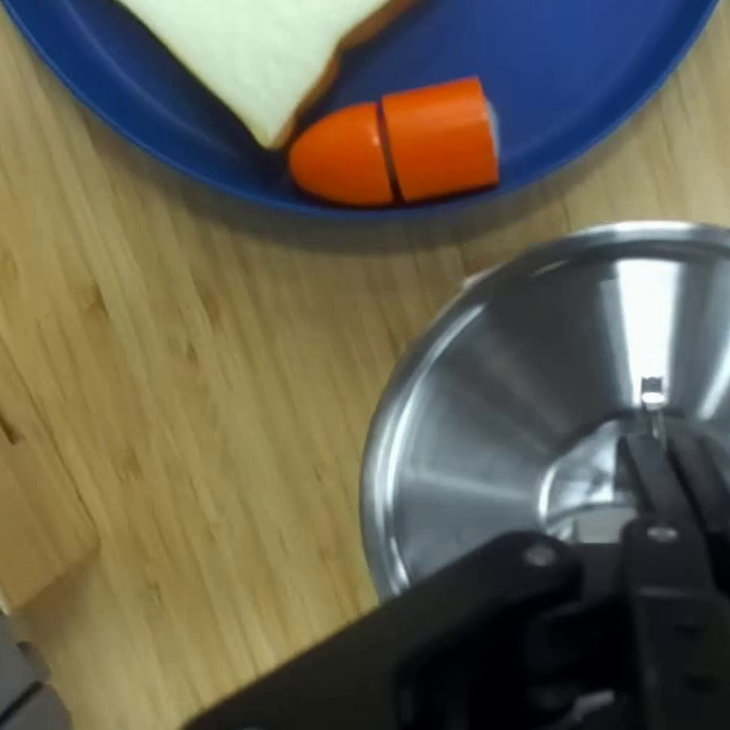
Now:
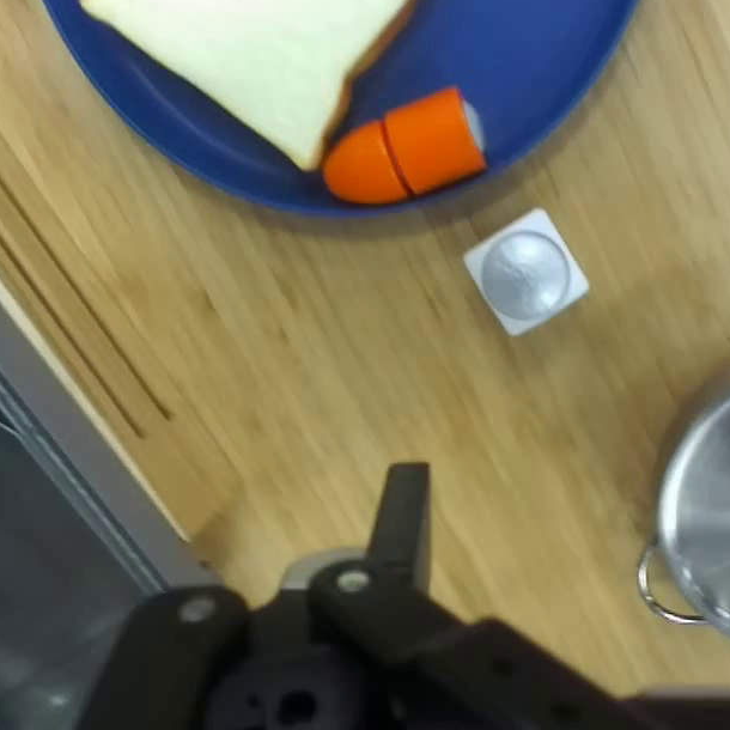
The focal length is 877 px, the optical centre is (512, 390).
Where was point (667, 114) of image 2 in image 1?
[713, 158]
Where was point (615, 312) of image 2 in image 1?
hidden
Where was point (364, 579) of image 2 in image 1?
on the gripper
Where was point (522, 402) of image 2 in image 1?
hidden
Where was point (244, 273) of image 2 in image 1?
[155, 269]
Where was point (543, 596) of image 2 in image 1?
hidden
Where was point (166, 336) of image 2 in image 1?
[33, 336]
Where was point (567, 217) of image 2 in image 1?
hidden
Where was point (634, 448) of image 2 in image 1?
hidden
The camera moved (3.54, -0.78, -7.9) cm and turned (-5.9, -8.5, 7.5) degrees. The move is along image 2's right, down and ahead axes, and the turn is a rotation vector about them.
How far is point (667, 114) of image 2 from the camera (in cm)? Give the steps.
In image 1: (713, 158)
Lens distortion: small
Without the rotation = (713, 158) rotated by (5.9, 8.5, -7.5) degrees = (824, 10)
Shift in x = 824 - 667 = 157 px
Pixels from centre = 824 - 512 = 312 px
Depth = (focal length * move right - pixels from centre * move ahead) / shift = (877 * 3.54 - 312 * (-7.9)) / 157 = (3104.58 - (-2464.8)) / 157 = 5569.38 / 157 = 35.5 cm
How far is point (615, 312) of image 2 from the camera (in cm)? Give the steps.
In image 1: hidden, so can't triangulate
Depth ≈ 37.9 cm
